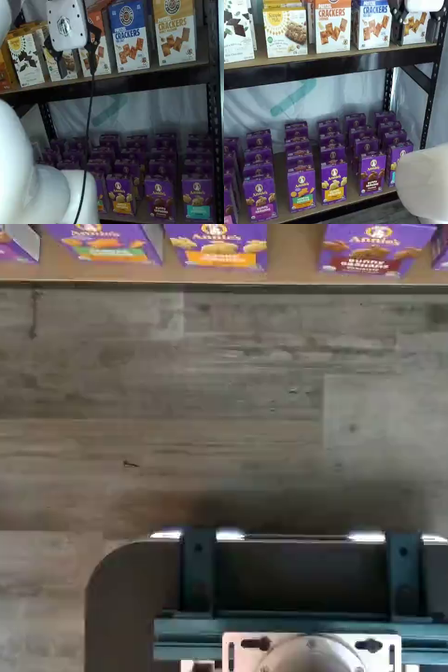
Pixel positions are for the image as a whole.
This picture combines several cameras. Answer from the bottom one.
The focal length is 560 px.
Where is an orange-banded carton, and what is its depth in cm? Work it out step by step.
Location: (219, 246)
Edges: (175, 247), (266, 247)
Apparent size = 266 - 175 = 91 px
Actual size ≈ 13.4 cm
Distance = focal length · actual size / apparent size = 560 · 13.4 / 91 = 82.5 cm
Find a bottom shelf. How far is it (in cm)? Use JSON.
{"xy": [290, 267], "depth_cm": 92.4}
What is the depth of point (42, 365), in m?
1.004
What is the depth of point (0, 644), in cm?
100.3
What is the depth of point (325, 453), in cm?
99.1
